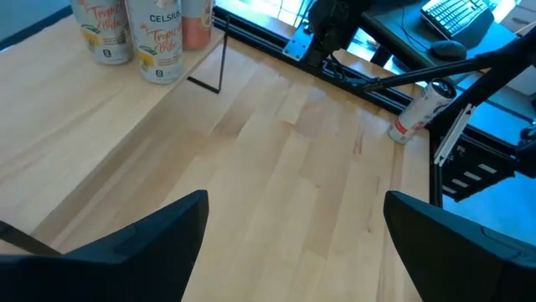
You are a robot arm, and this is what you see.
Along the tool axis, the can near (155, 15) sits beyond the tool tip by 22 centimetres.
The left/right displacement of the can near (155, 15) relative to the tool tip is 13 centimetres left.
